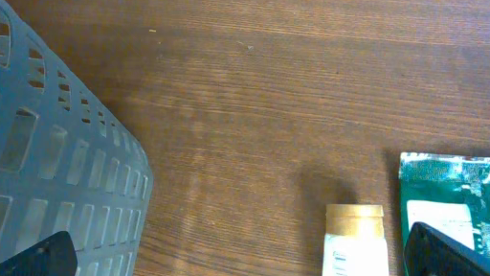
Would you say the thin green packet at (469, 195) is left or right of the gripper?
right
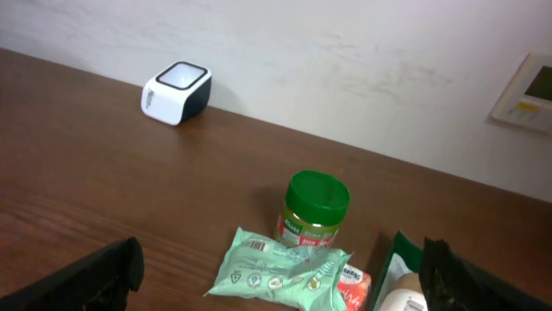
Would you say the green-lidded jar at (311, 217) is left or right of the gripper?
right
